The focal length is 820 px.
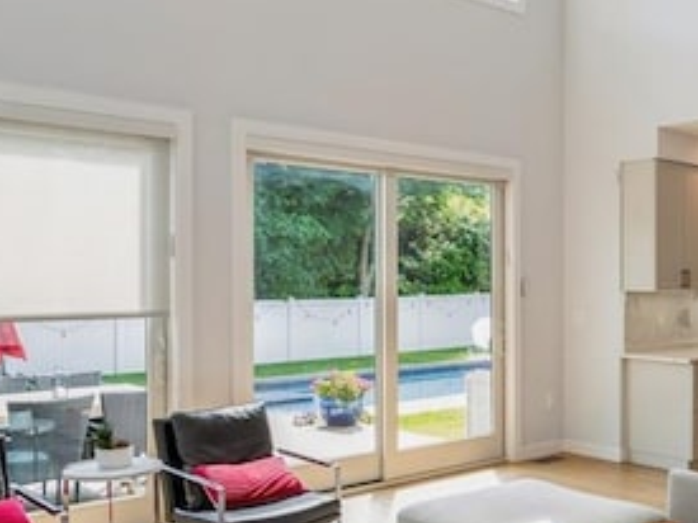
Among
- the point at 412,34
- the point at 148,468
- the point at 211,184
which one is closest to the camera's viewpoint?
the point at 148,468

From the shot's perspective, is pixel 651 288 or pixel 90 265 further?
pixel 651 288

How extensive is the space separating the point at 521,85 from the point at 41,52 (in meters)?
3.71

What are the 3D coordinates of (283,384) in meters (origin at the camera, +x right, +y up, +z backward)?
(-0.41, -0.82, -5.49)

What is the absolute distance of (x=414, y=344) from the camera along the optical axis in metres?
6.11

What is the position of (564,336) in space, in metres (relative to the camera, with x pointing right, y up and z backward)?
(1.90, -0.66, -6.96)

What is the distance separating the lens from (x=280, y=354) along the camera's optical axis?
546 centimetres

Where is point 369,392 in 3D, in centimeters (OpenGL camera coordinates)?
(17, -95, -591)

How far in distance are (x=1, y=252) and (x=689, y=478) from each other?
3.57 meters

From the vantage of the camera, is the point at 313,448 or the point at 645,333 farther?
the point at 645,333

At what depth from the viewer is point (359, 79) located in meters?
5.75

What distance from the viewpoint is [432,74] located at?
6.14 meters

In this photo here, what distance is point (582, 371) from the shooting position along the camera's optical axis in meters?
6.81

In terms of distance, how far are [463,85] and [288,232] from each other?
191 cm

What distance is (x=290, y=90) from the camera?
17.8 ft

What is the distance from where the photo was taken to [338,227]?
5751mm

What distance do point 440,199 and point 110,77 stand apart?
2585 millimetres

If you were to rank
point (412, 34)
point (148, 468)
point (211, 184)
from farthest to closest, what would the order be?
1. point (412, 34)
2. point (211, 184)
3. point (148, 468)

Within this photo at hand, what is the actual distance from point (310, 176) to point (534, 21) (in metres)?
2.61

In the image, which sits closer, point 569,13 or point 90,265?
point 90,265

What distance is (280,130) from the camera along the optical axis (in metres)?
5.34

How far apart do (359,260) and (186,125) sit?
154 cm

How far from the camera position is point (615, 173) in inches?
259
